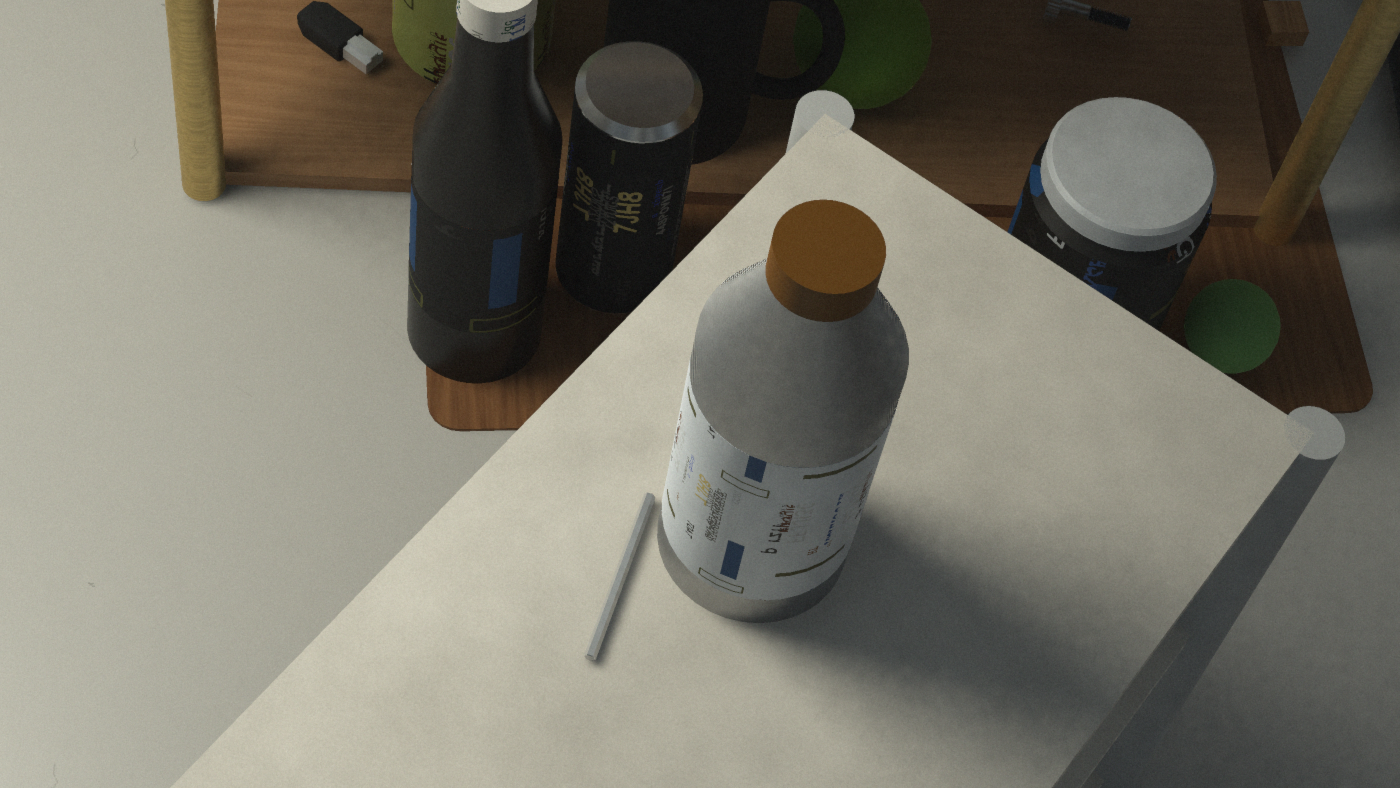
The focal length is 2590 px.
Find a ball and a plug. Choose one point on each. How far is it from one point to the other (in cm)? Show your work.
Ball: at (1232, 325), depth ≈ 115.4 cm
Plug: at (338, 36), depth ≈ 120.6 cm
Difference across the image ≈ 42.8 cm
Depth difference = 120.6 − 115.4 = 5.2 cm
Distance = √(difference across the image² + depth difference²) = √(42.8² + 5.2²) = 43.1 cm
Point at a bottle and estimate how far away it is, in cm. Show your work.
Pixel: (783, 419)
Opposite edges: (684, 389), (888, 431)
Size in pixels = √((888 − 684)² + (431 − 389)²) = 208 px
Real size ≈ 5.7 cm
Depth = focal length × real size / size in pixels = 2590 × 5.7 / 208 = 71.0 cm
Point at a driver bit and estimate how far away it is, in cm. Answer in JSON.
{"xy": [619, 577], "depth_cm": 78.6}
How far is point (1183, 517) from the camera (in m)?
0.82
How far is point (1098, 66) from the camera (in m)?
1.26
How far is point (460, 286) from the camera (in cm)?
107.7
